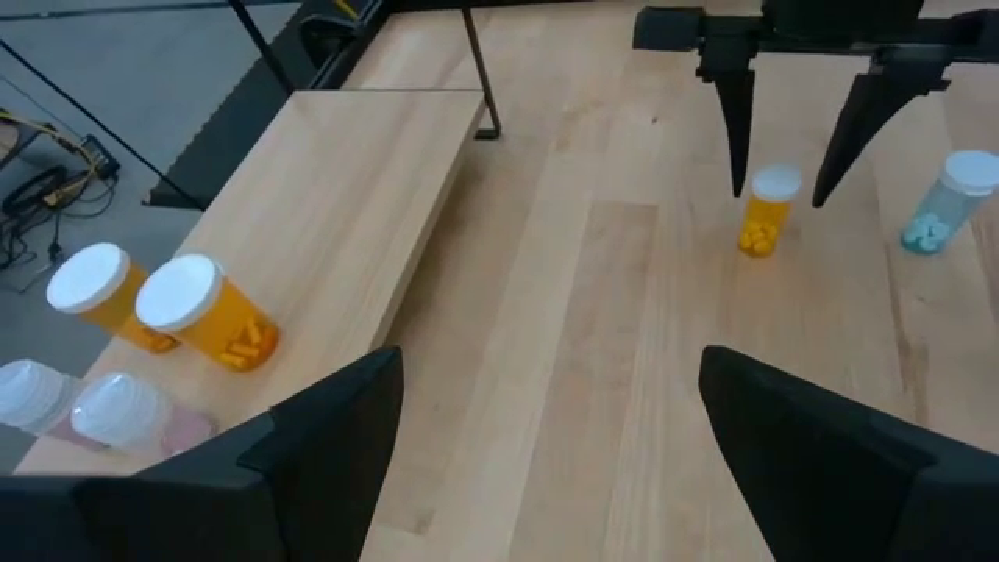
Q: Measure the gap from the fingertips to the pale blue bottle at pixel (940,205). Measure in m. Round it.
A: ~0.29m
